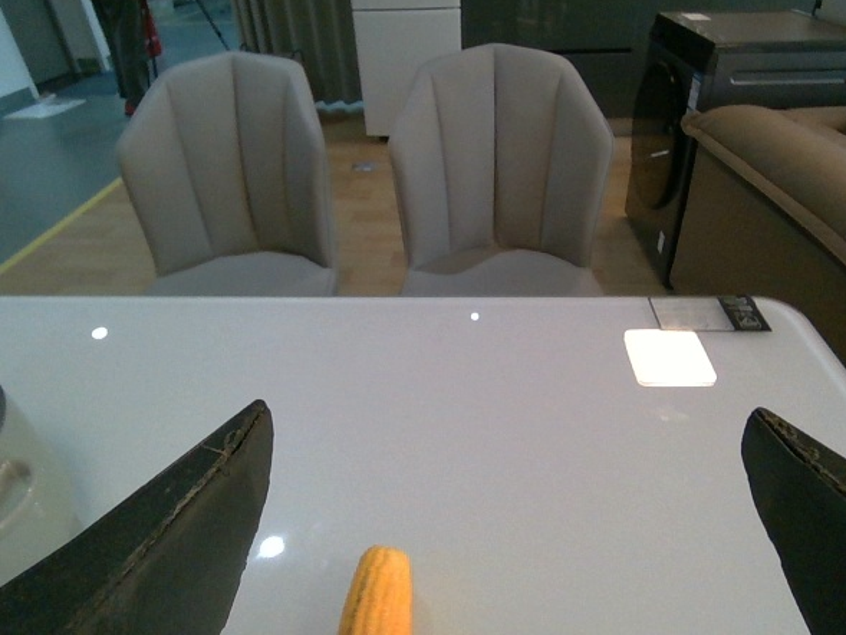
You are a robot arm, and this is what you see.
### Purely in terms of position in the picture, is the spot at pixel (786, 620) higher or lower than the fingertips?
lower

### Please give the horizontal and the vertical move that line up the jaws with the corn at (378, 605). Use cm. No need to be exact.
6 cm left, 28 cm down

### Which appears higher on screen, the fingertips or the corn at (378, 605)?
the fingertips

